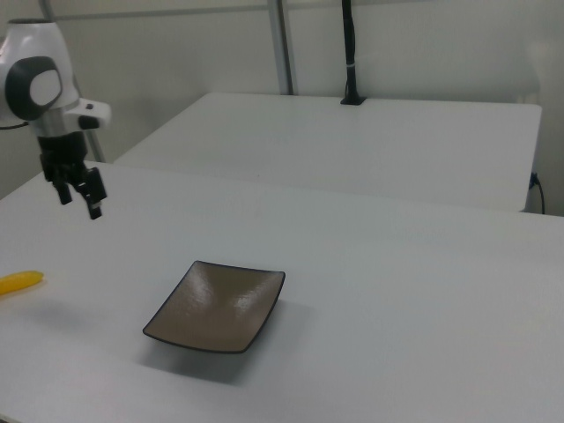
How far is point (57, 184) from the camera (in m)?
0.999
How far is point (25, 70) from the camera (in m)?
0.759
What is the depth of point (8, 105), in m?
0.754
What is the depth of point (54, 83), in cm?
80.8
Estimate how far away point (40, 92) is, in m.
0.783
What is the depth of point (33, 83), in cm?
76.5
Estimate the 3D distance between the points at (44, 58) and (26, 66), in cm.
4.7
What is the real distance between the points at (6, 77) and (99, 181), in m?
0.244
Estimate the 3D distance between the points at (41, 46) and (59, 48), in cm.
3.5
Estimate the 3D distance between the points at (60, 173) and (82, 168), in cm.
5.4
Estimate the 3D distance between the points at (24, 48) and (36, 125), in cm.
13.9
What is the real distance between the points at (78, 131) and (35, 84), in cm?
16.2
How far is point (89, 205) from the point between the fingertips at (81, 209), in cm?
5.9
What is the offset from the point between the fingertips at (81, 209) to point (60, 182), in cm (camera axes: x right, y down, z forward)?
-3.9, -5.0, -0.3
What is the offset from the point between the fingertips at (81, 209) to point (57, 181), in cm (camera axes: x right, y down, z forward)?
-3.5, -5.0, -2.4
